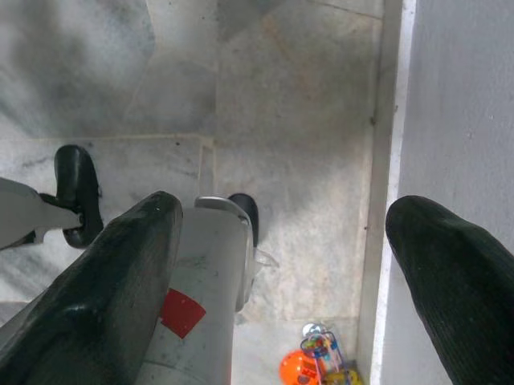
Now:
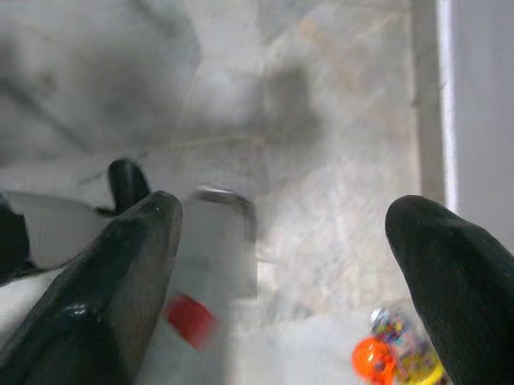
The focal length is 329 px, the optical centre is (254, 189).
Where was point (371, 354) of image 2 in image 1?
[297, 367]
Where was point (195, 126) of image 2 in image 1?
[142, 119]
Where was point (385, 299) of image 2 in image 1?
[319, 315]
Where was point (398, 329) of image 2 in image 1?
[327, 345]
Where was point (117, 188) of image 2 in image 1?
[58, 175]
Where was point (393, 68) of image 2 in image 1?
[356, 80]
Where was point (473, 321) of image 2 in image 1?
on the gripper
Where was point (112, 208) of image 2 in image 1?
[54, 194]
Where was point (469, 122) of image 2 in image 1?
[413, 152]
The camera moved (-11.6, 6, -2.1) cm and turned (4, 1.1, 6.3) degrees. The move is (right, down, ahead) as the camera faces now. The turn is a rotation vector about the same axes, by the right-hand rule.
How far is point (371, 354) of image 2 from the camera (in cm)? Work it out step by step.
Same point in image 1: (297, 367)
Lens distortion: small
Without the rotation = (297, 367) rotated by (-4, -1.1, -6.3) degrees = (314, 391)
Disparity in x = 314 - 371 = -57 px
Pixels from centre = 314 - 254 = 60 px
Depth = (focal length * move right - pixels from centre * move ahead) / disparity = (329 * (-11.6) - 60 * (-2.1)) / (-57) = (-3816.4 - (-126)) / (-57) = -3690.4 / (-57) = 64.7 cm
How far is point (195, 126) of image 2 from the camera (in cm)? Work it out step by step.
Same point in image 1: (142, 119)
Lens distortion: small
Without the rotation = (142, 119) rotated by (-4, -1.1, -6.3) degrees = (130, 155)
Disparity in x = 130 - 195 = -65 px
Pixels from centre = 130 - 254 = -124 px
Depth = (focal length * move right - pixels from centre * move ahead) / disparity = (329 * (-11.6) - (-124) * (-2.1)) / (-65) = (-3816.4 - 260.4) / (-65) = -4076.8 / (-65) = 62.7 cm
